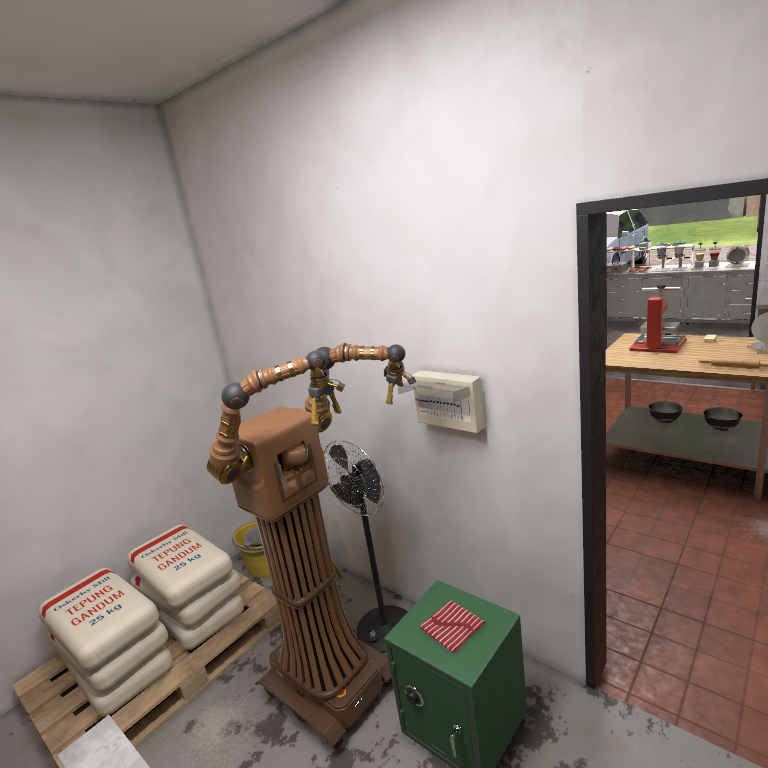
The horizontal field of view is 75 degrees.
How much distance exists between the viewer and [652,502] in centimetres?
354.8

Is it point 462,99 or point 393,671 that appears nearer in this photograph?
point 462,99

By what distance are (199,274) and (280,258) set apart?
83.4cm

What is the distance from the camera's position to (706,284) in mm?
7102

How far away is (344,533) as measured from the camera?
10.546 feet

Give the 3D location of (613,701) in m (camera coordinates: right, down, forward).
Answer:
(1.030, 1.426, 2.236)

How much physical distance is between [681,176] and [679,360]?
2.542 m

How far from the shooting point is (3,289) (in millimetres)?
2467

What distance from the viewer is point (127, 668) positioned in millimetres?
2379

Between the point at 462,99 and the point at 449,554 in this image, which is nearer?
the point at 462,99

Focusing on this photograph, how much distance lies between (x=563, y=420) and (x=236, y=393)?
1.236 m

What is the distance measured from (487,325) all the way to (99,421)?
2.270m

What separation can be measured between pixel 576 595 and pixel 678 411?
2660 millimetres

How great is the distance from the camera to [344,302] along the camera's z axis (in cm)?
250.5

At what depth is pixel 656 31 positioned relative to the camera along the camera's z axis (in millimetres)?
1375

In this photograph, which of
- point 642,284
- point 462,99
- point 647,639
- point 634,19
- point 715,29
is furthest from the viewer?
point 642,284

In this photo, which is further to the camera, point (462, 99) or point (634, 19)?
point (462, 99)

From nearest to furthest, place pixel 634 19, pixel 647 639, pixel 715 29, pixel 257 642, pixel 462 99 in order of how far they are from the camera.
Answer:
pixel 715 29
pixel 634 19
pixel 462 99
pixel 647 639
pixel 257 642

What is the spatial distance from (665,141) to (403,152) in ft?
3.130

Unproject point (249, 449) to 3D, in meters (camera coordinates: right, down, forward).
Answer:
(-0.506, 0.247, 1.874)

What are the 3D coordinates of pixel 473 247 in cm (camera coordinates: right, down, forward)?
(35.0, -53.4, 194.9)

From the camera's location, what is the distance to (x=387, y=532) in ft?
9.579

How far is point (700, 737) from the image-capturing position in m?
2.043
